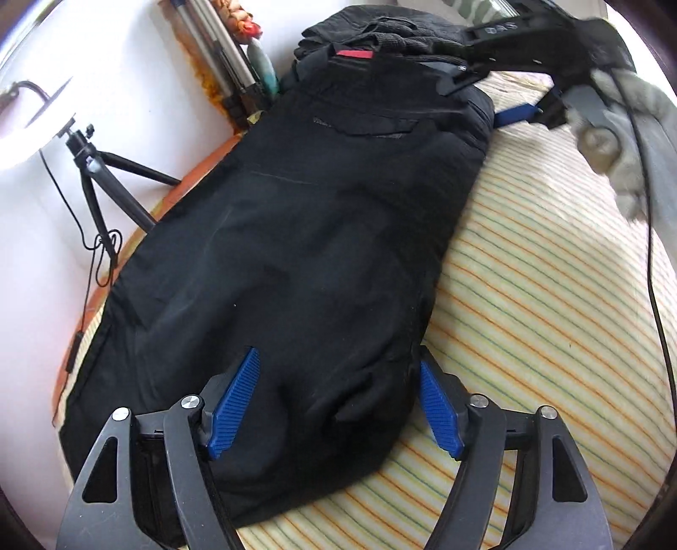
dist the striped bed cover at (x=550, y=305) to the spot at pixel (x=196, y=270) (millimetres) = 245
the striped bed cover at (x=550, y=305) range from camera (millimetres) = 116
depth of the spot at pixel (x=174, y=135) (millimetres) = 296
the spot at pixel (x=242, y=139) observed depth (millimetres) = 249
